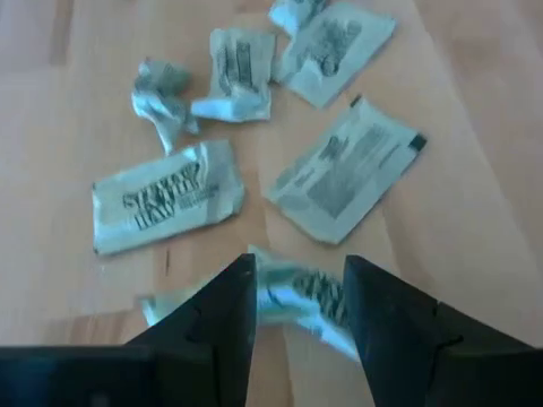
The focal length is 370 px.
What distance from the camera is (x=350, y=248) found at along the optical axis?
0.132 meters

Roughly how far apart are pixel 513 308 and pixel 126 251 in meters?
0.136

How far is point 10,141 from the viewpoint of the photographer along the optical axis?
0.540 feet

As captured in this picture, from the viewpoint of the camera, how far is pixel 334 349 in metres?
0.118

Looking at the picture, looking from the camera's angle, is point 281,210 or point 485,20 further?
point 485,20

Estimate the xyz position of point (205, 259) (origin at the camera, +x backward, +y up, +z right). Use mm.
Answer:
(-134, -21, -24)

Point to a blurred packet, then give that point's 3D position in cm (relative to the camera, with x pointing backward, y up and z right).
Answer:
(299, 296), at (-12.2, -3.1, 0.9)

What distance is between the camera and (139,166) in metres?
0.151

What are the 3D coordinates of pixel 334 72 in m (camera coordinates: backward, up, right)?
(-0.165, 0.058, 0.028)

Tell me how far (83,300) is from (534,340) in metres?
0.153

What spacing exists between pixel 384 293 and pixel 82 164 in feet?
0.446

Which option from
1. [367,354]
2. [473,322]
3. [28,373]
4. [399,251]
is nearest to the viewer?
[28,373]

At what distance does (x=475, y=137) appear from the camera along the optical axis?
147mm

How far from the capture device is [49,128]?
0.166m

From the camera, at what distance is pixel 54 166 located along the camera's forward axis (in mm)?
157

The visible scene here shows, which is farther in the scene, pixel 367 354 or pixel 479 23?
pixel 479 23

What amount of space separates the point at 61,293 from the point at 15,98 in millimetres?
106

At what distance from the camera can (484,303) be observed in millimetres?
120
